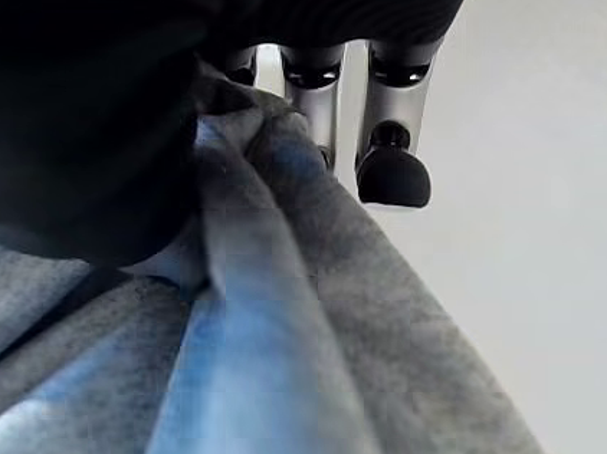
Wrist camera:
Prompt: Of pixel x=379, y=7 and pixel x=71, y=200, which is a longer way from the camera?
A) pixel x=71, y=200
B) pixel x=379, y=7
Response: B

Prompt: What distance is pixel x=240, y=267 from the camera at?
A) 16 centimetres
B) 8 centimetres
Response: B

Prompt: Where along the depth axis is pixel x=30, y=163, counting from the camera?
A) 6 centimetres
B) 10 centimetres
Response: A

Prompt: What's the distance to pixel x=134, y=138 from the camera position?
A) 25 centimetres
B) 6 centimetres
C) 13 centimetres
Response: B

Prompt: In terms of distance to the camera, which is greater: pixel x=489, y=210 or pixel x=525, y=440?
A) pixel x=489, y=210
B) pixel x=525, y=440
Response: A

